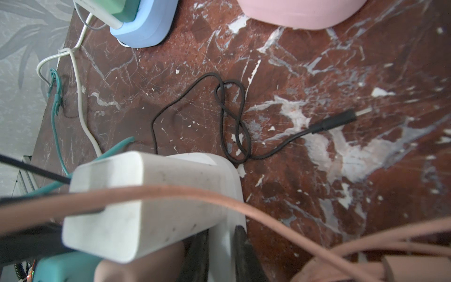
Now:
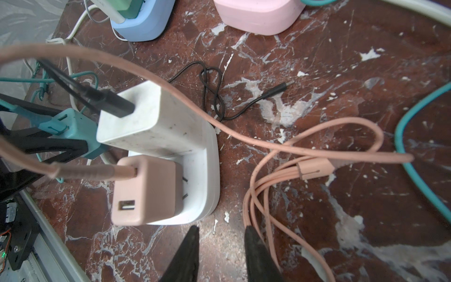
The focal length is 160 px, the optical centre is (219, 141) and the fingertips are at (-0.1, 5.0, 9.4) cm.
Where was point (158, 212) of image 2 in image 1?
out of view
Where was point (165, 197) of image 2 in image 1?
out of view
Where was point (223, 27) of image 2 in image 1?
[244, 21]
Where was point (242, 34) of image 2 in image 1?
[274, 29]
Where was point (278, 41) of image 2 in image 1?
[334, 37]
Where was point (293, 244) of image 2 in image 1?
out of view
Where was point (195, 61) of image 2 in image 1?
[208, 73]
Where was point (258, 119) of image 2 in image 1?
[304, 162]
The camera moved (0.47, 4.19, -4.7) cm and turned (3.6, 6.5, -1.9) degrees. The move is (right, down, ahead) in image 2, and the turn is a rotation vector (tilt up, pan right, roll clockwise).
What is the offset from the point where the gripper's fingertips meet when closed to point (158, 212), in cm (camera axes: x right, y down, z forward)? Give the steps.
Match in image 1: out of view, so can't triangulate
Estimated depth ≈ 10.4 cm
Right of the camera ≈ -4.0 cm
Down from the camera ≈ 4.3 cm
From the fingertips = (right, down, depth) - fingertips = (-4.0, 4.3, 10.4) - (-0.1, 5.0, 9.4) = (-3.9, -0.7, 1.0) cm
Between the fingers? maybe
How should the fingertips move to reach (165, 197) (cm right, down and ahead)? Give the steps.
Match in image 1: out of view, so can't triangulate
Estimated depth ≈ 11.3 cm
Right of the camera ≈ -3.8 cm
Down from the camera ≈ 3.7 cm
From the fingertips = (right, down, depth) - fingertips = (-3.8, 3.7, 11.3) - (-0.1, 5.0, 9.4) = (-3.7, -1.3, 1.9) cm
Between the fingers? no
